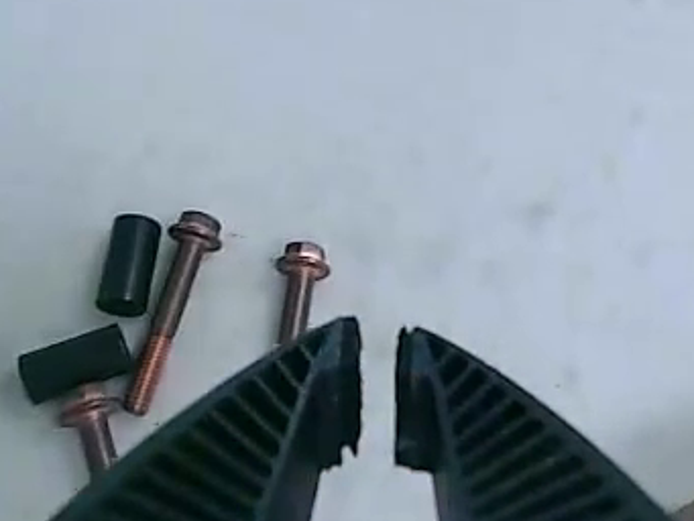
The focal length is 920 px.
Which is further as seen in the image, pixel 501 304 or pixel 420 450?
pixel 501 304

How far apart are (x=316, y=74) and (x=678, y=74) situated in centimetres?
15.2

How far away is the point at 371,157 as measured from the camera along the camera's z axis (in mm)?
360

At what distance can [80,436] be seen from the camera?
0.314m

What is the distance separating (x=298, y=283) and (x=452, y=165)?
0.261 feet

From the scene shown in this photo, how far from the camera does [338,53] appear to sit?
0.379m

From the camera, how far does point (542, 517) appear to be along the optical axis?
0.093 m

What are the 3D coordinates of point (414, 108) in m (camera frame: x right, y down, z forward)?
(0.027, -0.062, 0.368)

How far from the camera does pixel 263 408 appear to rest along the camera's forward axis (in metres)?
0.116

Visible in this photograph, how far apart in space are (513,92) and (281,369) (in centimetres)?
27.3

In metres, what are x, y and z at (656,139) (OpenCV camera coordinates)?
(0.125, -0.049, 0.361)

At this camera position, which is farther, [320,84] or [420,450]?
[320,84]

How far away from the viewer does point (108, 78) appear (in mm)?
376

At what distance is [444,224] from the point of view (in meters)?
0.347

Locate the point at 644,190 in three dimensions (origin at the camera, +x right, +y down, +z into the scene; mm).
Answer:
(117, -27, 352)

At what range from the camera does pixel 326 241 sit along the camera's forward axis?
34.6 cm

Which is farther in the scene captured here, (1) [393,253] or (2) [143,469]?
(1) [393,253]

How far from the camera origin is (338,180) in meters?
0.356

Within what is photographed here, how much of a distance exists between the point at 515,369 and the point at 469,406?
21.8cm

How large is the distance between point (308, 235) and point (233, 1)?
0.116m

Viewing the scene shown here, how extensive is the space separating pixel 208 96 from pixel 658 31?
19.2 cm
